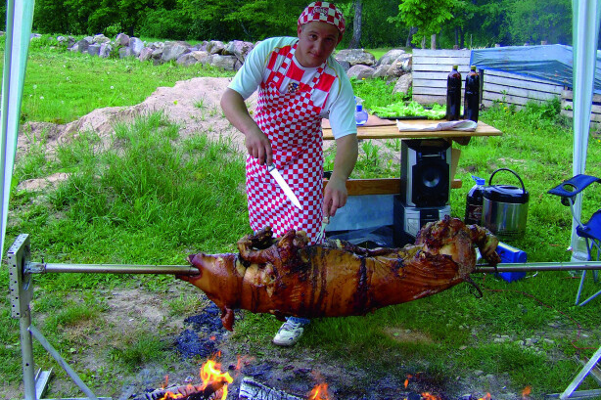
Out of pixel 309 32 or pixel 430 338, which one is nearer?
pixel 309 32

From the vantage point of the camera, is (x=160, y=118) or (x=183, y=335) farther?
(x=160, y=118)

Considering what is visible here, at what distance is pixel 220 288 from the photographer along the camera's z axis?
2.28 m

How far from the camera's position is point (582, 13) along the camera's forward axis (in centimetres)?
372

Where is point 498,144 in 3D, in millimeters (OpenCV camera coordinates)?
(3106, -874, 8091)

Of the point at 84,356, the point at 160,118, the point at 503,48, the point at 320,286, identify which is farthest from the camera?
the point at 503,48

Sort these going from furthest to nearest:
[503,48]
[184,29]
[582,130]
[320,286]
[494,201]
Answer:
[184,29], [503,48], [494,201], [582,130], [320,286]

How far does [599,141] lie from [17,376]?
27.9 ft

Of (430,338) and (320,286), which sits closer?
(320,286)

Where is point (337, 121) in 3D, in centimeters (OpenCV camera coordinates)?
(20, -42, 277)

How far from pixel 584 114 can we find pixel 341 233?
244 cm

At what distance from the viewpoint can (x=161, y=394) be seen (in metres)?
2.64

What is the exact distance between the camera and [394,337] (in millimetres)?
3382

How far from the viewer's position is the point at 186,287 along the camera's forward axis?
161 inches

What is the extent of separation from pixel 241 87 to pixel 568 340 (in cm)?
261

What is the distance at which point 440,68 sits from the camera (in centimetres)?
1025

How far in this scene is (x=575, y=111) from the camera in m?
4.02

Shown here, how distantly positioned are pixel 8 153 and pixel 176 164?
288cm

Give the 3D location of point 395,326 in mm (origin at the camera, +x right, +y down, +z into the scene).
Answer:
(649, 858, 3530)

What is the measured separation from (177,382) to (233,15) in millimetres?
11516

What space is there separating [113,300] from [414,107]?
330cm

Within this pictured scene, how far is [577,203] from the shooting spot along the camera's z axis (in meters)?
4.19

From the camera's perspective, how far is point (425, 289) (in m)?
2.33
